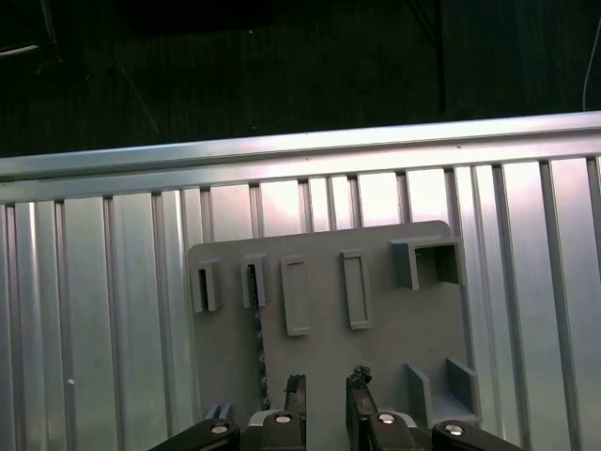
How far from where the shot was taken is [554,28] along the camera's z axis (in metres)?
1.169

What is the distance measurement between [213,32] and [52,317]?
1.087 meters

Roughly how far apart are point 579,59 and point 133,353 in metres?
1.479

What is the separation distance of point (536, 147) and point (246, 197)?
0.241 m

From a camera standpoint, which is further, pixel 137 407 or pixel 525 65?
pixel 525 65

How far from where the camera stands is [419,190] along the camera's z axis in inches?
11.82

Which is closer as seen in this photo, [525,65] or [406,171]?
[406,171]

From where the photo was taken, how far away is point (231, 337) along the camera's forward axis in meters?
0.288

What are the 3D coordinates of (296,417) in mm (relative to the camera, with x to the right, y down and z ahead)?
(-1, 58, 114)

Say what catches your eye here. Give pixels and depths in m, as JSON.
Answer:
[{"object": "grey moulded tray", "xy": [376, 349], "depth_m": 0.288}]

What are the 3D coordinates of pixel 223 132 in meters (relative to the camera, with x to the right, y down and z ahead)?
(-0.227, -0.297, 1.122)

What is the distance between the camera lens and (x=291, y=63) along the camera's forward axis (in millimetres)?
1135

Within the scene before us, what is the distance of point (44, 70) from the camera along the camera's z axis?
1131mm

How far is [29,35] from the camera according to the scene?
1.136 meters

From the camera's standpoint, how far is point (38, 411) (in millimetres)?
290

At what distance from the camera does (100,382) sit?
29.1 centimetres

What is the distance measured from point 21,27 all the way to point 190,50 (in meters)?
0.528

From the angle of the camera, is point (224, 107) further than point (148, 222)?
Yes
